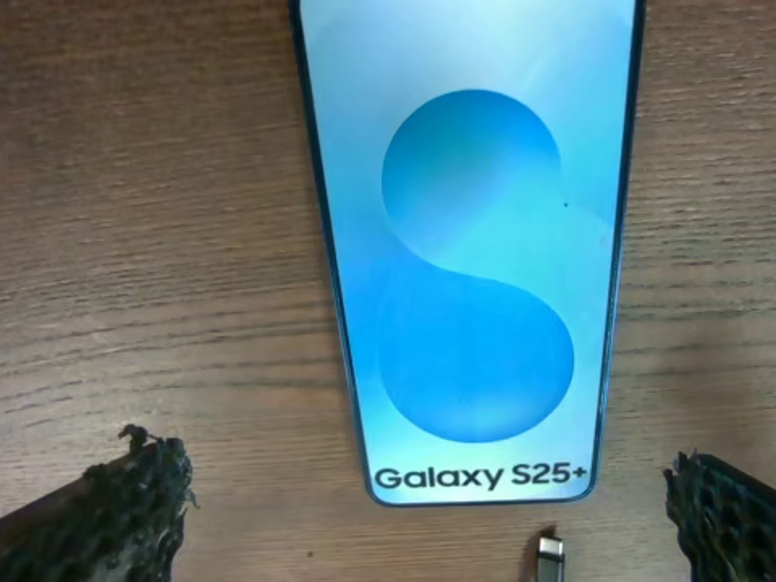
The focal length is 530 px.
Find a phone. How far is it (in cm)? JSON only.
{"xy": [469, 94], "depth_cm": 11.9}
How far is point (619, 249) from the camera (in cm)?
13.6
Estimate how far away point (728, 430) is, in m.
0.173
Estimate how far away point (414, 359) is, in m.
0.151
